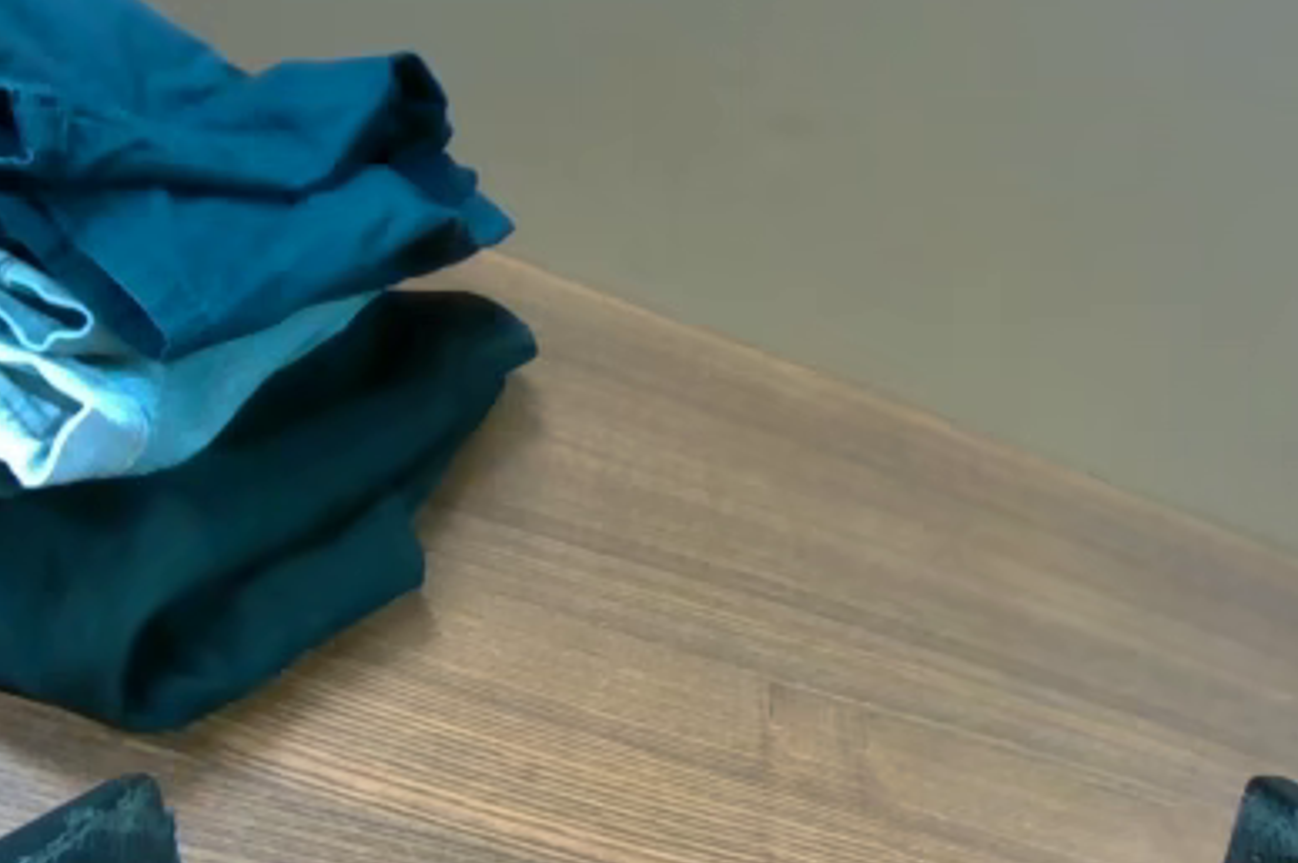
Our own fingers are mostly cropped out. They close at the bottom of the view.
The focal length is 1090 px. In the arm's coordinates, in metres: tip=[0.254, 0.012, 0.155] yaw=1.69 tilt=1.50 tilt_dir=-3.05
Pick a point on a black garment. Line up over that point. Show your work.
Black garment: at (118, 597)
Spot straight below the gripper: below the picture
Gap right in the picture ~ -0.098 m
Gap up in the picture ~ 0.135 m
Picture right, in the arm's axes = (cos(yaw), sin(yaw)) = (cos(1.69), sin(1.69)) = (-0.119, 0.993)
Picture up, in the arm's axes = (-sin(yaw), cos(yaw)) = (-0.993, -0.119)
Move = gap right * picture right + gap up * picture up = -0.098 * (-0.119, 0.993) + 0.135 * (-0.993, -0.119) = (-0.122, -0.113) m
Target = tip + move = (0.254, 0.012) + (-0.122, -0.113) = (0.132, -0.101) m
Distance to move = sqrt((-0.122)**2 + (-0.113)**2) = 0.166 m
Lined up to begin with (within 0.02 m)? 0.166 >= 0.02, so no
